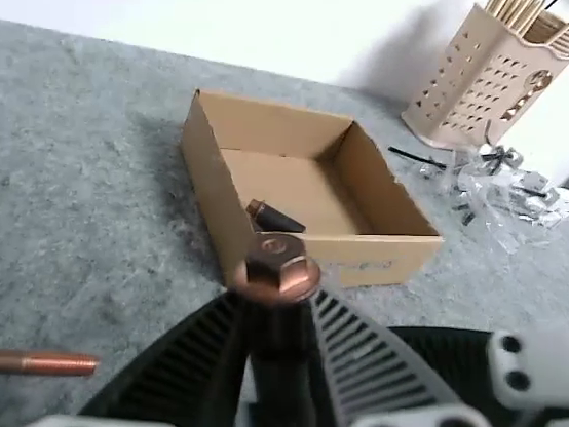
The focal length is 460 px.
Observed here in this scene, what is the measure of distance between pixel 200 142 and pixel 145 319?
0.432 feet

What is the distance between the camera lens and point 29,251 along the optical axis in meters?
0.239

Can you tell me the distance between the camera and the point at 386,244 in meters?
0.287

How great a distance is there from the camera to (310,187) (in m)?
0.385

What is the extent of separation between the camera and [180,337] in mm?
102

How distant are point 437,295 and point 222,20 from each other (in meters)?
0.322

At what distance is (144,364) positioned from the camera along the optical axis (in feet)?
0.303

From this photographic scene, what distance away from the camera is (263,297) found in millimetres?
109

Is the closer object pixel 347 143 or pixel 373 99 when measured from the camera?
pixel 347 143

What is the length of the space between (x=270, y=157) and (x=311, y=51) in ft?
0.631

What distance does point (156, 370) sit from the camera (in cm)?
9.1

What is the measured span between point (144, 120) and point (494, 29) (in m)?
0.361

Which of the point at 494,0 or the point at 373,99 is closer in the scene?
the point at 494,0

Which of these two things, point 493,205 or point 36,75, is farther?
point 493,205

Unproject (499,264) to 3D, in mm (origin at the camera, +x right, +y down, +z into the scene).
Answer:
(195, 46, 419)

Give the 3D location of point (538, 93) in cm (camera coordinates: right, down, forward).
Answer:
(29.4, -13.8, 53.7)

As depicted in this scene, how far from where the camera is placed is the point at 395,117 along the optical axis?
0.558 metres

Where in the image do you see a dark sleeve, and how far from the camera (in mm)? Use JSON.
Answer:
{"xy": [275, 356], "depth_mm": 112}
